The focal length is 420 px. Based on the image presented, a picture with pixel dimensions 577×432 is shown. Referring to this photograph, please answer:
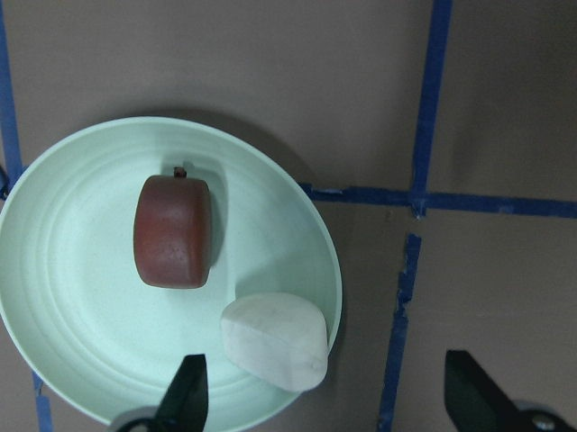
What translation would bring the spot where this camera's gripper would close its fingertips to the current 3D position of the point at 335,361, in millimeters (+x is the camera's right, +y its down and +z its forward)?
(17, 38, 116)

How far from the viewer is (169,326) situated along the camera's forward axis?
26.6 centimetres

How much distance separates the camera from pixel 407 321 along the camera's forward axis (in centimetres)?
26.6

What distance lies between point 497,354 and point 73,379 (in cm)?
27.0

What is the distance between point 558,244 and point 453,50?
131mm

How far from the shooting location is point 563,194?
0.791 feet

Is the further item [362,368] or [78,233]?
[362,368]

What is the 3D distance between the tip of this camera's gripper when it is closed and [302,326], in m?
0.063

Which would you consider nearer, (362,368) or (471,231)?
(471,231)

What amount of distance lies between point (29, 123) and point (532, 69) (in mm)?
281

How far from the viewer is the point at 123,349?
0.883 feet

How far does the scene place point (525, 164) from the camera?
0.237m

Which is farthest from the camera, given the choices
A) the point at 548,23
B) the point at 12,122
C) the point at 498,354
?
the point at 498,354

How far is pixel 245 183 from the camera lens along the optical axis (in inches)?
9.25

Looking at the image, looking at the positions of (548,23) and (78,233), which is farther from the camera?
(78,233)

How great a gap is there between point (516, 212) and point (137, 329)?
243 mm

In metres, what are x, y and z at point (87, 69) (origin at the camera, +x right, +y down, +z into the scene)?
(-0.112, -0.082, 0.230)

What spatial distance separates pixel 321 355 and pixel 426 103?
14.9 centimetres

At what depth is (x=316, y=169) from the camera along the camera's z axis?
0.792 feet

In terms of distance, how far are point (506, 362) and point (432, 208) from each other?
11.8cm

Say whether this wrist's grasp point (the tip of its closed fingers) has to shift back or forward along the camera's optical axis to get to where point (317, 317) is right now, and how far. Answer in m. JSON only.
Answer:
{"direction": "forward", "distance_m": 0.070}

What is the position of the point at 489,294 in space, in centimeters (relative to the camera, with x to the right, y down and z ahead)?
(12.3, 4.8, 25.9)

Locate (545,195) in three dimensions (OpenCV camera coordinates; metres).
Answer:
(0.147, -0.013, 0.241)

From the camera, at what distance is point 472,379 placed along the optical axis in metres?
0.126

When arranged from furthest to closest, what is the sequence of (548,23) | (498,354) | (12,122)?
(498,354) → (12,122) → (548,23)

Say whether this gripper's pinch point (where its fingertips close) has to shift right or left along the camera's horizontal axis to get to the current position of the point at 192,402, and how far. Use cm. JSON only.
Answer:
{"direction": "left", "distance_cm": 4.2}

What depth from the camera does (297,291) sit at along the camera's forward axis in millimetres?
254
